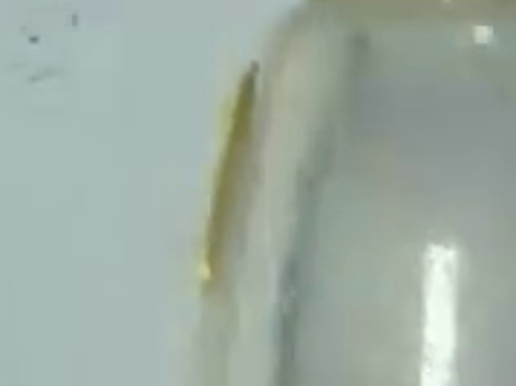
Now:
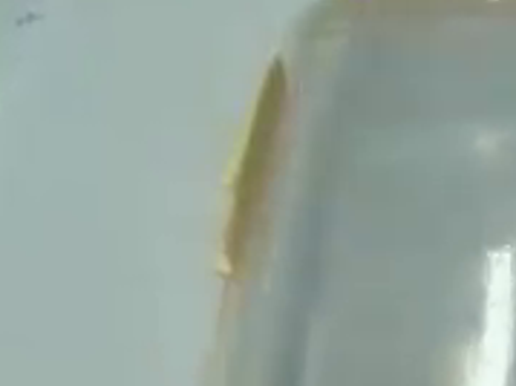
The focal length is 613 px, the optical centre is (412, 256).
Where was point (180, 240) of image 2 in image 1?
out of view
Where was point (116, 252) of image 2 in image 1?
out of view
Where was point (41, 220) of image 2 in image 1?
out of view
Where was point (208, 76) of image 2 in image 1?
out of view
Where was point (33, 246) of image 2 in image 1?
out of view
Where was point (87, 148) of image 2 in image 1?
out of view
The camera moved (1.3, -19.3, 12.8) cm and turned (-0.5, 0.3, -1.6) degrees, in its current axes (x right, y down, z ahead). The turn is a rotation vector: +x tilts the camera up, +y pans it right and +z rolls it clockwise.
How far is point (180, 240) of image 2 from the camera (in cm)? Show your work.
Same point in image 1: out of view, so can't triangulate
Estimated depth ≈ 23.9 cm
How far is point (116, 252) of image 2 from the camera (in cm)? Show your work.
Same point in image 1: out of view, so can't triangulate
Estimated depth ≈ 23.8 cm
